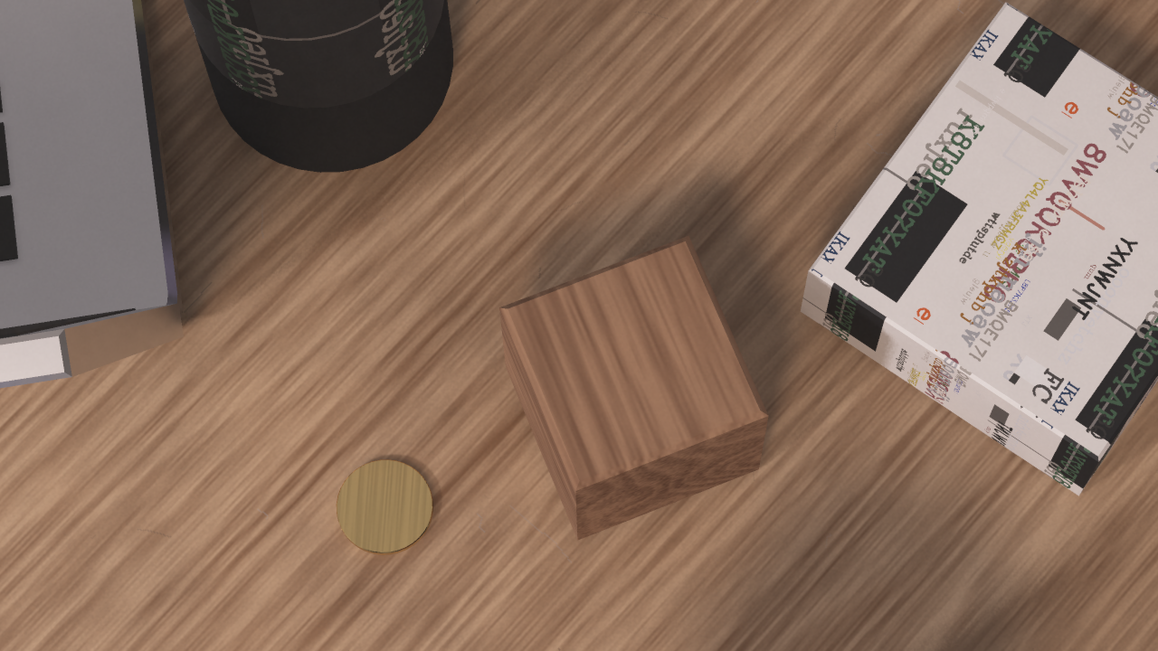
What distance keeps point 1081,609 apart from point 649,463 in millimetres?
111

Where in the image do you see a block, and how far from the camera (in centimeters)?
(633, 387), 63.3 centimeters

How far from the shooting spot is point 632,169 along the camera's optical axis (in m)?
0.699

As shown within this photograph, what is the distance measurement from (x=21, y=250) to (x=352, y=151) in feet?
0.268

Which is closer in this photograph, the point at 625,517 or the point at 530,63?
the point at 625,517

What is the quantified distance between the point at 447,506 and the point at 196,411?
0.210ft

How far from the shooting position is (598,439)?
24.77 inches

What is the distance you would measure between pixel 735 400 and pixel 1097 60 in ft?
0.411

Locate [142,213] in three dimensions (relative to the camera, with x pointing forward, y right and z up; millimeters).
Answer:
(683, -104, 27)

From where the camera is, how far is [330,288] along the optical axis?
0.690 m

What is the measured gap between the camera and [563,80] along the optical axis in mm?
707

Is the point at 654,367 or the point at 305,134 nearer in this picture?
the point at 654,367

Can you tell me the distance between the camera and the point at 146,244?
0.681m

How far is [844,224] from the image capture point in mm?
662

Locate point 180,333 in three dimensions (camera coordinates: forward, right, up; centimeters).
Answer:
(67.1, -9.3, -0.2)

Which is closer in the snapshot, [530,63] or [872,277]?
[872,277]

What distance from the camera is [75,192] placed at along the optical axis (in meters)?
0.685

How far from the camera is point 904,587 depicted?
66.5 cm
